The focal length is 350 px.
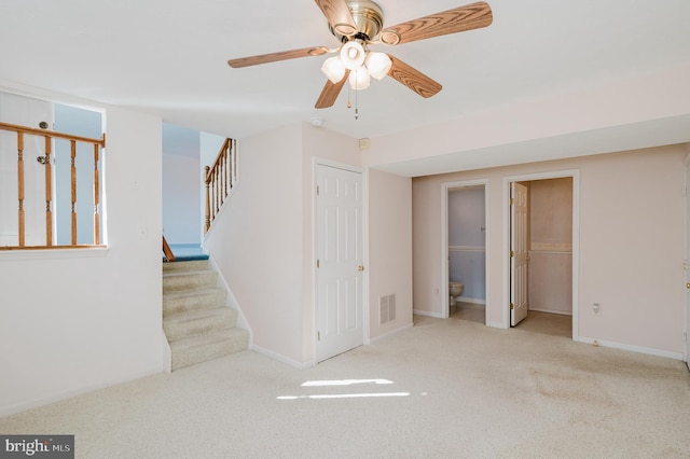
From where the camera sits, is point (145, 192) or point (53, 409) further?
point (145, 192)

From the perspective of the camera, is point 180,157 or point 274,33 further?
point 180,157

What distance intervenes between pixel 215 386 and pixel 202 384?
0.13 meters

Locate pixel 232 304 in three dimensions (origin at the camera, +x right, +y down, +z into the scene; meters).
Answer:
(-1.30, 0.86, 4.07)

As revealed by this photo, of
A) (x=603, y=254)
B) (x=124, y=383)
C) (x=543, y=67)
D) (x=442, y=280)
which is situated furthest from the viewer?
(x=442, y=280)

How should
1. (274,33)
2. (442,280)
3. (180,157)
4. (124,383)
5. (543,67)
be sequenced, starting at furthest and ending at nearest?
(180,157) > (442,280) > (124,383) > (543,67) > (274,33)

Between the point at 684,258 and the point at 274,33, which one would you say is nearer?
the point at 274,33

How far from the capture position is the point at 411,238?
15.8 feet

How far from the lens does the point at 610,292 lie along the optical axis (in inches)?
153

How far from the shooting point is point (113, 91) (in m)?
2.65

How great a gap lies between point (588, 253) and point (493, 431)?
2738 mm

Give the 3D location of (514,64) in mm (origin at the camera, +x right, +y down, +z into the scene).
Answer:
(1085, -1057, 2256)

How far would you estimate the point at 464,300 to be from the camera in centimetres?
651

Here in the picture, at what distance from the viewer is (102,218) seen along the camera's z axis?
297 centimetres

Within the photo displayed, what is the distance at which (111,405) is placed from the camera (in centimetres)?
261

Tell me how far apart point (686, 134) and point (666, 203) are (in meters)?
1.15

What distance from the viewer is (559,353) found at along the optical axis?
144 inches

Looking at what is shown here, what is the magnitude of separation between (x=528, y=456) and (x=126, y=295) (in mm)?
3171

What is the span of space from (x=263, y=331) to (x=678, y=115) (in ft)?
12.6

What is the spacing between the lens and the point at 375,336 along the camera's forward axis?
4.15 metres

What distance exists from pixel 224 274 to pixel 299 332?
4.53 feet

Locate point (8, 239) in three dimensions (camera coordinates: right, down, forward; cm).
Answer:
(-253, 8, 265)

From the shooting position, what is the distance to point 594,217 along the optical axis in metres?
3.99
